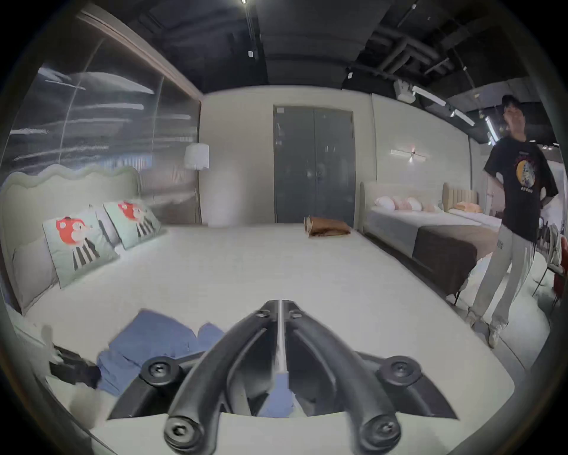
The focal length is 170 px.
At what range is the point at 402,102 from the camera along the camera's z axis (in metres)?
2.304

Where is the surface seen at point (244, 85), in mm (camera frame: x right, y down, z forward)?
(-731, -2665, 2337)

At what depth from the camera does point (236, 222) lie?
2937 millimetres

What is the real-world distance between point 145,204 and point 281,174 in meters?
2.137

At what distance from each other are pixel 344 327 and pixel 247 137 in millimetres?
2983

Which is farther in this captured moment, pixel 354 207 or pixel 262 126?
pixel 354 207

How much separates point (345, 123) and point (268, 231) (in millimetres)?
2627

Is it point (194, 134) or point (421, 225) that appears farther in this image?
point (194, 134)

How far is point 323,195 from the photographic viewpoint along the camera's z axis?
2.852 metres

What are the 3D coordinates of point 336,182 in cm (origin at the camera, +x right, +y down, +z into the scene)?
(91.5, -81.2, 279.0)

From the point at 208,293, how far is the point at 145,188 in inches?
69.92

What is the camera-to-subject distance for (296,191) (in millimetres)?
2832

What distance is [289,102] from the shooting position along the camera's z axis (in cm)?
243.8

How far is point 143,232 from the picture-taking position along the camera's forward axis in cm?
88.8

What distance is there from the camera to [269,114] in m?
2.491

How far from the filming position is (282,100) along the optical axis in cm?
242.3

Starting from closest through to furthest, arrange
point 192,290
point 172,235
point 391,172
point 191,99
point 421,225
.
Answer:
point 192,290, point 172,235, point 421,225, point 191,99, point 391,172

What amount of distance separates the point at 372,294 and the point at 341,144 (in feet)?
9.356

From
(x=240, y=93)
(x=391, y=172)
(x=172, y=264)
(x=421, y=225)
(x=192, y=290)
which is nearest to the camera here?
(x=192, y=290)

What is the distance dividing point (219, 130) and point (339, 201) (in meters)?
2.511

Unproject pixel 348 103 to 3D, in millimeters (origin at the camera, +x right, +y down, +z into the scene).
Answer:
(1186, -2305, 2417)

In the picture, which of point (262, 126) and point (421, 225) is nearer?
point (421, 225)

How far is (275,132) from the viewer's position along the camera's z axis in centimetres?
257.8
